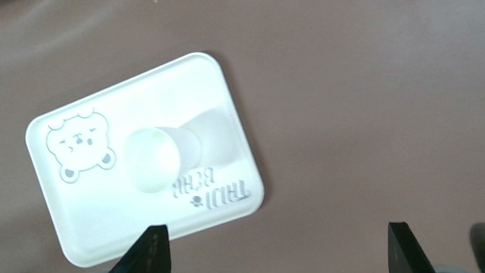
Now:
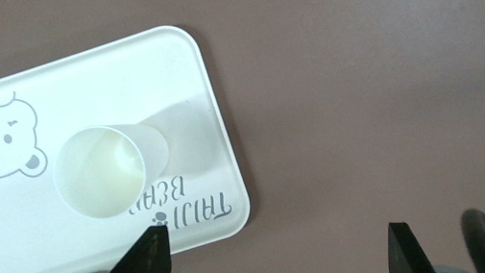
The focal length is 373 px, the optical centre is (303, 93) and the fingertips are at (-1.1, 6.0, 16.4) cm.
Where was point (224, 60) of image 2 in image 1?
[239, 75]
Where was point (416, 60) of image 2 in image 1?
[394, 67]
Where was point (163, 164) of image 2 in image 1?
[197, 158]
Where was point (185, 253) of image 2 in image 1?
[214, 228]
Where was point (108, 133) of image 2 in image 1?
[156, 133]
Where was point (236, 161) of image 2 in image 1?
[252, 155]
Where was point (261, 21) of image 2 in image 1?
[266, 44]
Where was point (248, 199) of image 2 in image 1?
[262, 186]
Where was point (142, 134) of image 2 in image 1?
[180, 134]
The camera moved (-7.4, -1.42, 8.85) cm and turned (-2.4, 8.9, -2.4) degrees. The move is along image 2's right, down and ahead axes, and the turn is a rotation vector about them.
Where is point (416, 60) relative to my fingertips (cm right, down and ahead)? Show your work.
Same point in image 1: (394, 67)
Lens distortion: small
Corrected for the turn = (394, 67) rotated by (2.4, -8.9, 2.4) degrees = (336, 55)
Shift in x = 336 - 416 = -80 px
Pixels from centre = 336 - 303 = 33 px
Depth = (focal length * move right - pixels from centre * move ahead) / shift = (373 * (-7.4) - 33 * 8.85) / (-80) = (-2760.2 - 292.05) / (-80) = -3052.25 / (-80) = 38.2 cm
Right of the camera = (x - centre x) * depth / focal length = (416 - 303) * 38.2 / 373 = 11.6 cm
Down from the camera = (y - centre y) * depth / focal length = (60 - 93) * 38.2 / 373 = -3.4 cm
From the fingertips = (right, down, depth) - fingertips = (11.6, -3.4, 38.2) - (-1.1, 6.0, 16.4) = (12.7, -9.4, 21.8) cm
Between the fingers? no
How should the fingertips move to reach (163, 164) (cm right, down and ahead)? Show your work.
Same point in image 1: (197, 158)
Lens distortion: small
Corrected for the turn = (197, 158) rotated by (2.4, -8.9, 2.4) degrees = (129, 139)
Shift in x = 129 - 163 = -34 px
Pixels from centre = 129 - 303 = -174 px
Depth = (focal length * move right - pixels from centre * move ahead) / shift = (373 * (-7.4) - (-174) * 8.85) / (-34) = (-2760.2 - (-1539.9)) / (-34) = -1220.3 / (-34) = 35.9 cm
Right of the camera = (x - centre x) * depth / focal length = (163 - 303) * 35.9 / 373 = -13.5 cm
Down from the camera = (y - centre y) * depth / focal length = (164 - 93) * 35.9 / 373 = 6.8 cm
From the fingertips = (right, down, depth) - fingertips = (-13.5, 6.8, 35.9) - (-1.1, 6.0, 16.4) = (-12.4, 0.8, 19.5) cm
Between the fingers? no
